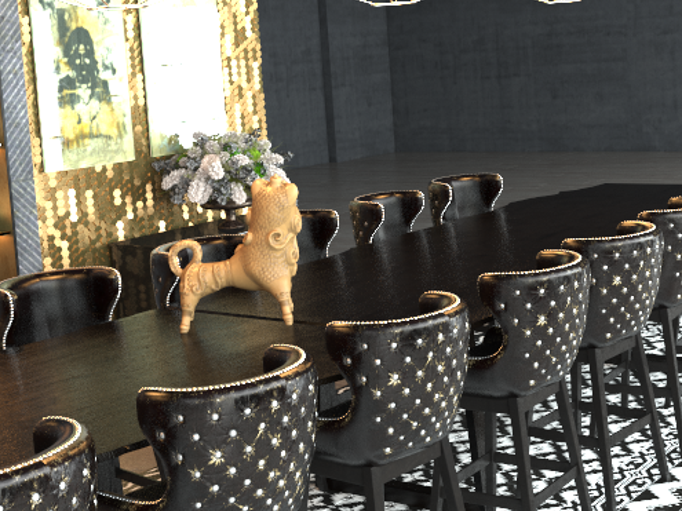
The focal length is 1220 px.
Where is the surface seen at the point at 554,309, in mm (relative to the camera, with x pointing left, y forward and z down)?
(-710, 4043, 179)

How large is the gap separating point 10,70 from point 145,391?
4449 mm

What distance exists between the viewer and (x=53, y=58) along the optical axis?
7.48 meters

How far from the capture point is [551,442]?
5.65 meters

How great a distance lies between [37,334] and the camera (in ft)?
15.3

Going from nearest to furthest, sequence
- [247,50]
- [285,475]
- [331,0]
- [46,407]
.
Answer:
[285,475]
[46,407]
[247,50]
[331,0]

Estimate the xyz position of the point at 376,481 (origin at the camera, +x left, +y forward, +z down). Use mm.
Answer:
(-107, 3606, 653)

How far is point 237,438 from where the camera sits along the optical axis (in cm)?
294

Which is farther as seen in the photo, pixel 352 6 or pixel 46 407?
pixel 352 6

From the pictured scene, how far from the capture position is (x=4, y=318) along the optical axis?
14.5 ft

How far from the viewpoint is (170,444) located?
2.95 meters

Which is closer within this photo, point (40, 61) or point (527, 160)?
point (40, 61)

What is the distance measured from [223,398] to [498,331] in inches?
73.5

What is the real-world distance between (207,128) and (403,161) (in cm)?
1125

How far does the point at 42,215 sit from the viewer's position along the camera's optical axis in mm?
7531

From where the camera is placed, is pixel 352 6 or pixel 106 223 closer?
pixel 106 223

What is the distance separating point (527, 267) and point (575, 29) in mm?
14648

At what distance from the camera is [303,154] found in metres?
19.8

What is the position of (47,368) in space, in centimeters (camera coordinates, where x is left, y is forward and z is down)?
(92, 397, 35)

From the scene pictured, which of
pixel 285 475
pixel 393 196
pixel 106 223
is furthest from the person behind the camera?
pixel 106 223

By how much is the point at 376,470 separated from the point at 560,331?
0.87 m

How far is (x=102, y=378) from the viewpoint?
3799 mm

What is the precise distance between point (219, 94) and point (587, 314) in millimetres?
4577
